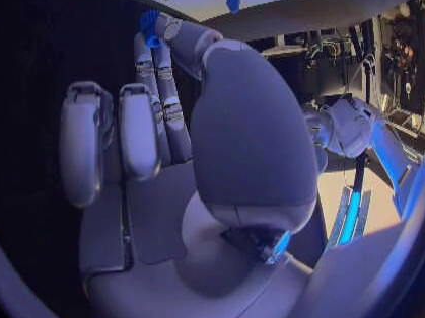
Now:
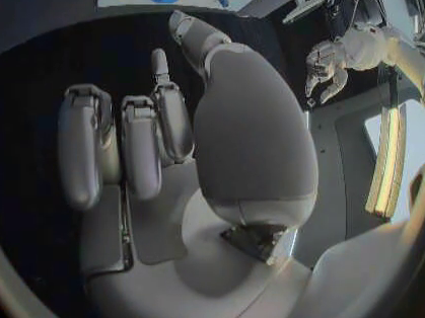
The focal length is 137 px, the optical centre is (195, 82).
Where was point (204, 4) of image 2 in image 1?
out of view
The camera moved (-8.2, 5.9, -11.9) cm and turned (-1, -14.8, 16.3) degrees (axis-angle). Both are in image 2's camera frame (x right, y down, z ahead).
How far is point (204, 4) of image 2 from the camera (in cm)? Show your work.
In image 1: out of view, so can't triangulate
Depth: about 26.8 cm
